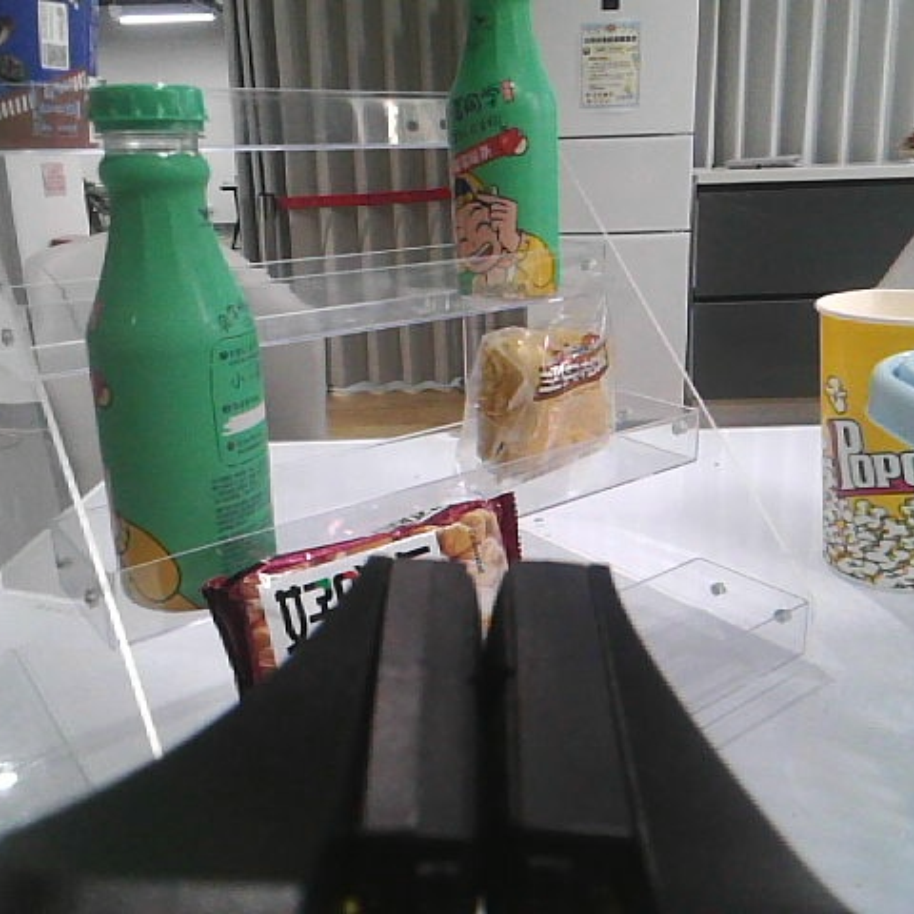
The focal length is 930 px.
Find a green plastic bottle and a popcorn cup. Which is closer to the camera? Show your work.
Green plastic bottle: at (176, 376), depth ≈ 35.6 cm
Popcorn cup: at (871, 324), depth ≈ 55.3 cm
Depths: 35.6 < 55.3
Answer: green plastic bottle
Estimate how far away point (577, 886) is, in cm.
6.9
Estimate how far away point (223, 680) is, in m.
0.520
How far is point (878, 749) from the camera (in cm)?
44.5
